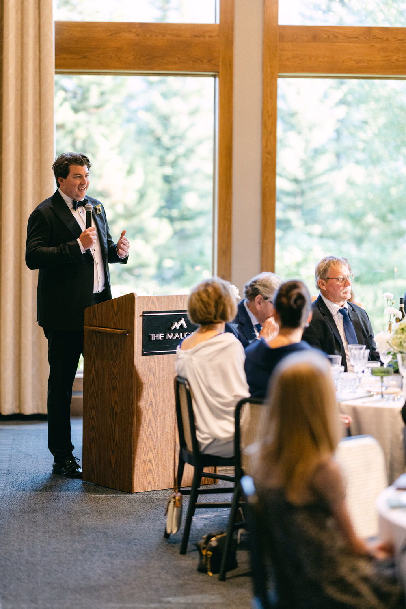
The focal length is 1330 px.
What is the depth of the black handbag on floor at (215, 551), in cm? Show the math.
Edges: (216, 531), (216, 574)
Real span ≈ 17.9 cm
Span in the image = 574 - 531 = 43 px
Distance from the camera = focal length × real span / span in the image = 1330 × 17.9 / 43 = 553.7 cm
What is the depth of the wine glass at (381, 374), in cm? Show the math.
Edges: (392, 368), (381, 397)
Real span ≈ 14.5 cm
Span in the image = √((392 - 381)² + (397 - 368)²) = 31 px
Distance from the camera = focal length × real span / span in the image = 1330 × 14.5 / 31 = 622.1 cm
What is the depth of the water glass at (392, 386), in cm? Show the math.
Edges: (395, 373), (395, 395)
Real span ≈ 10.2 cm
Span in the image = 395 - 373 = 22 px
Distance from the camera = focal length × real span / span in the image = 1330 × 10.2 / 22 = 616.6 cm
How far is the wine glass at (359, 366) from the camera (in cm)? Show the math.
Edges: (351, 344), (359, 385)
Real span ≈ 20.2 cm
Span in the image = √((359 - 351)² + (385 - 344)²) = 42 px
Distance from the camera = focal length × real span / span in the image = 1330 × 20.2 / 42 = 639.7 cm
